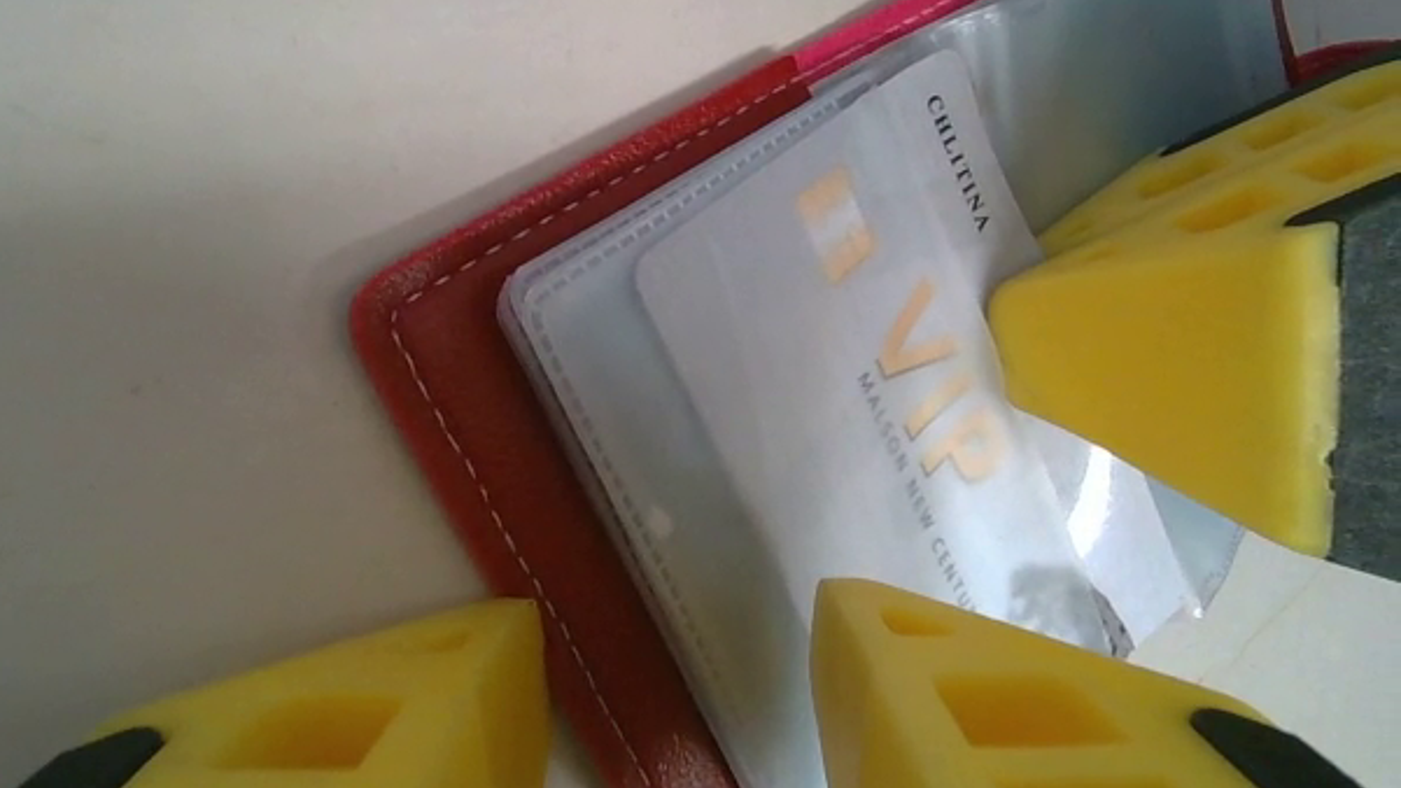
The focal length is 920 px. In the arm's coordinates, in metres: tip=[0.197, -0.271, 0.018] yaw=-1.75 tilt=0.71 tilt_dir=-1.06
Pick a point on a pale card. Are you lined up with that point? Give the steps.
Pale card: at (889, 332)
Spot straight below the gripper: (671, 624)
Error right in the picture ≈ 0.028 m
Error up in the picture ≈ 0.029 m
Picture right, in the arm's axes = (cos(yaw), sin(yaw)) = (cos(-1.75), sin(-1.75)) = (-0.178, -0.984)
Picture up, in the arm's axes = (-sin(yaw), cos(yaw)) = (0.984, -0.178)
Move = error right * picture right + error up * picture up = 0.028 * (-0.178, -0.984) + 0.029 * (0.984, -0.178) = (0.024, -0.033) m
Goal = tip + move = (0.197, -0.271) + (0.024, -0.033) = (0.221, -0.304) m
Distance to move = sqrt(0.024^2 + (-0.033)^2) = 0.041 m
Lined up (within 0.02 m)? 0.041 >= 0.02, so no
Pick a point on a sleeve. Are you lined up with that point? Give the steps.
Sleeve: at (1145, 31)
Spot straight below the gripper: (671, 624)
Error right in the picture ≈ 0.086 m
Error up in the picture ≈ 0.071 m
Picture right, in the arm's axes = (cos(yaw), sin(yaw)) = (cos(-1.75), sin(-1.75)) = (-0.178, -0.984)
Picture up, in the arm's axes = (-sin(yaw), cos(yaw)) = (0.984, -0.178)
Move = error right * picture right + error up * picture up = 0.086 * (-0.178, -0.984) + 0.071 * (0.984, -0.178) = (0.055, -0.097) m
Goal = tip + move = (0.197, -0.271) + (0.055, -0.097) = (0.252, -0.368) m
Distance to move = sqrt(0.055^2 + (-0.097)^2) = 0.112 m
Lined up (within 0.02 m)? 0.112 >= 0.02, so no
